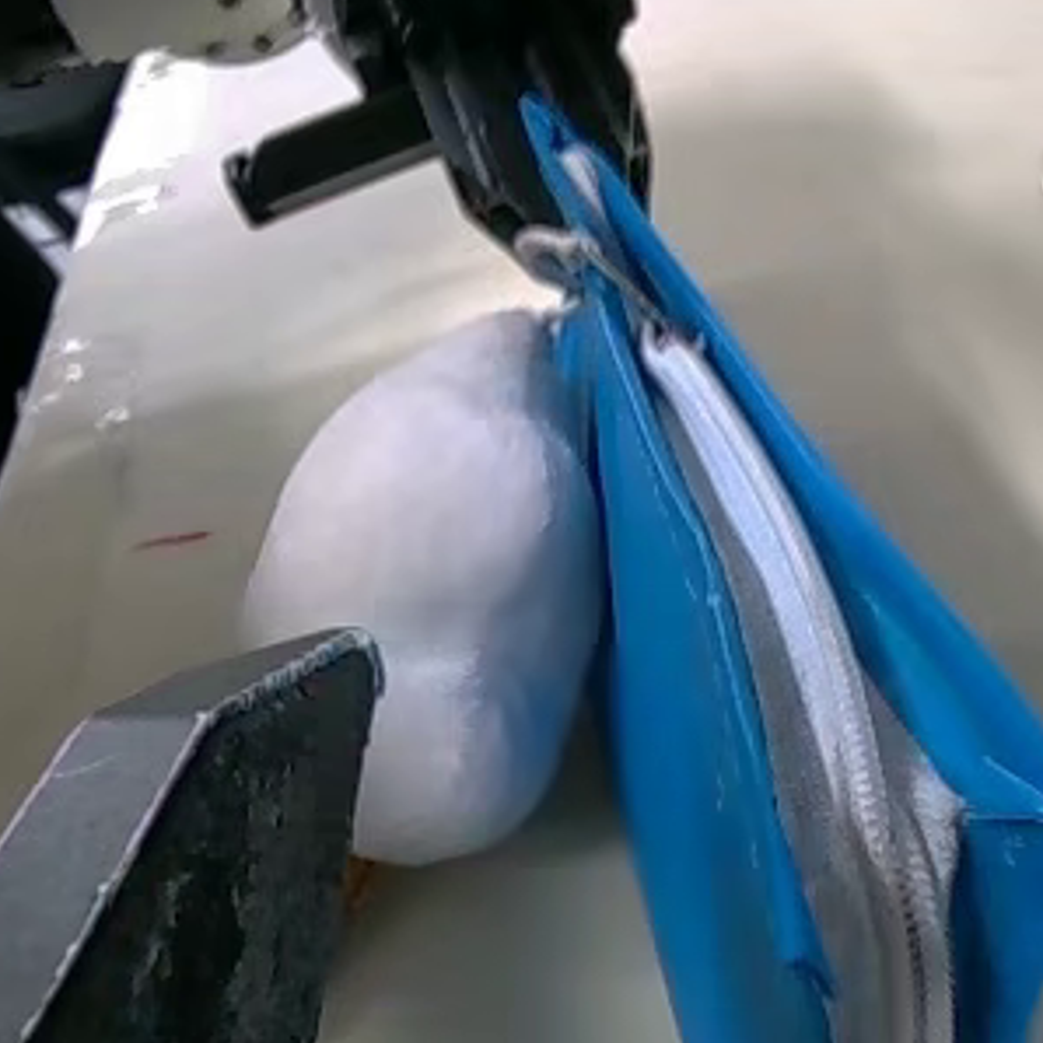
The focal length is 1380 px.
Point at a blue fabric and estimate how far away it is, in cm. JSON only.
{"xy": [1002, 901], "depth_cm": 9.8}
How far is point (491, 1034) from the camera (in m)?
0.18
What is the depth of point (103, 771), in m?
0.07
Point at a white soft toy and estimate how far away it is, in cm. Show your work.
Pixel: (435, 526)
Endpoints: (372, 378), (489, 846)
Size in the image = sqrt((489 - 372)^2 + (846 - 378)^2) = 482 px
Real size ≈ 6.7 cm
Distance = focal length * real size / size in the image = 1380 * 6.7 / 482 = 19.2 cm
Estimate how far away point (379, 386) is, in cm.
19.5
